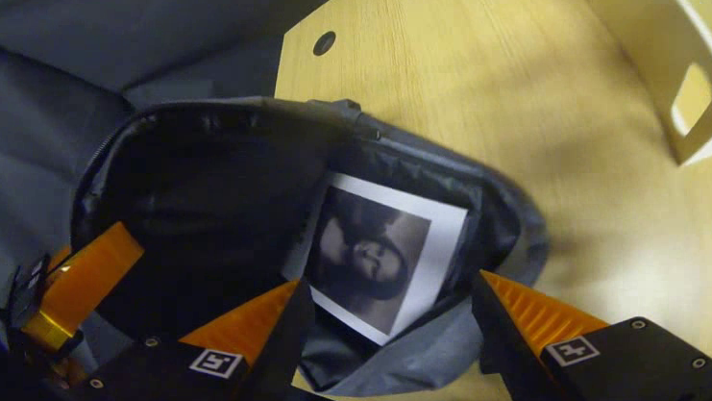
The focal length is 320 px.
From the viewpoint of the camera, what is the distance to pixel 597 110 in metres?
0.192

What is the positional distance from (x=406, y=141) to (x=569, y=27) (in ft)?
0.730

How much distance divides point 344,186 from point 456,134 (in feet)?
0.422

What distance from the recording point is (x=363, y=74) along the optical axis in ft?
1.295

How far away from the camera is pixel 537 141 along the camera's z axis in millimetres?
232

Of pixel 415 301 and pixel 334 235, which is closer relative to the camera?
pixel 415 301

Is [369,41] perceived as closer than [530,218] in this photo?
No

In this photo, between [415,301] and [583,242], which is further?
[415,301]

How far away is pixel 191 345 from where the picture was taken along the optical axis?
0.083 m

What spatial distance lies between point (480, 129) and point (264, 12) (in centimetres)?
53.5

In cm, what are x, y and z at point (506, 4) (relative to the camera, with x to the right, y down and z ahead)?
(17.3, -25.1, 25.5)

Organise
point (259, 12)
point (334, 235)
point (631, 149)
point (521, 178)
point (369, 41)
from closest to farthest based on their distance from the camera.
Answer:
point (631, 149) < point (521, 178) < point (334, 235) < point (369, 41) < point (259, 12)

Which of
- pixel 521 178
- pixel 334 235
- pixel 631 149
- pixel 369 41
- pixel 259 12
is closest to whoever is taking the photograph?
pixel 631 149

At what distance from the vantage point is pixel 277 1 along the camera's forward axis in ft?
1.575

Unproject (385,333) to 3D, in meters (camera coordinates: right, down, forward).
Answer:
(0.025, 0.141, 0.262)

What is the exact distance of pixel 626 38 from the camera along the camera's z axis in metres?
0.145

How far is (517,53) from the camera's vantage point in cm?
24.8

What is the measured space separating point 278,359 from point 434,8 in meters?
0.442

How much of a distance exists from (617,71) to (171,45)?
82.4cm

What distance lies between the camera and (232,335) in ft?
0.324

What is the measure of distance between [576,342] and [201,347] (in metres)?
0.120

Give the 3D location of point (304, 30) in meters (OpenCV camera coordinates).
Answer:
(-0.116, -0.394, 0.543)

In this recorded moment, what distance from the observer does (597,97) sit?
0.192 metres
